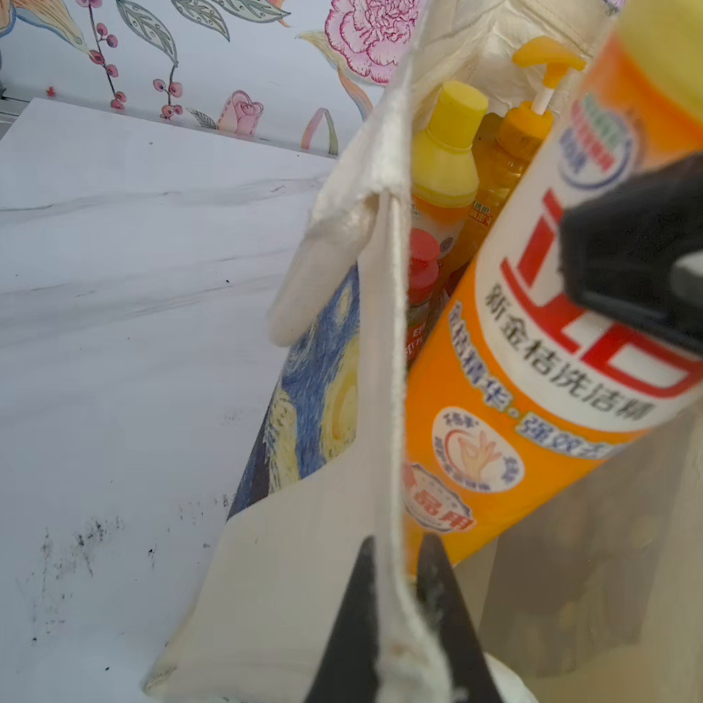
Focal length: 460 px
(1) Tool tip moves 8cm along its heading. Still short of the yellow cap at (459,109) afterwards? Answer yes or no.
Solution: yes
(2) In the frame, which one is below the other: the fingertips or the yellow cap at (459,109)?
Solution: the fingertips
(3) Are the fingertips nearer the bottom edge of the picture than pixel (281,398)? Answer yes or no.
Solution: yes
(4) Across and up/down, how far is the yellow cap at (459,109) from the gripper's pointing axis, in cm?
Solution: right: 2.9 / up: 6.2
